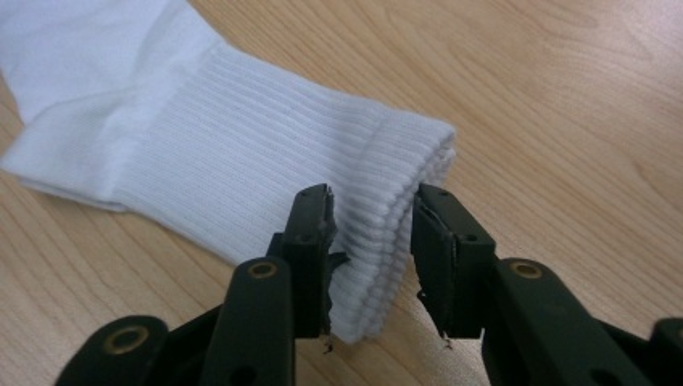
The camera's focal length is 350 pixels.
I'd like to know which is nearer the camera: point (153, 243) or point (432, 36). Point (153, 243).
Can you see whether point (97, 24) or point (548, 185) is farther from the camera? Point (97, 24).
Could you estimate how far point (545, 253) is from the camera? Roughly 12.1 cm.
please estimate depth for point (68, 303) Roughly 11.9 cm.
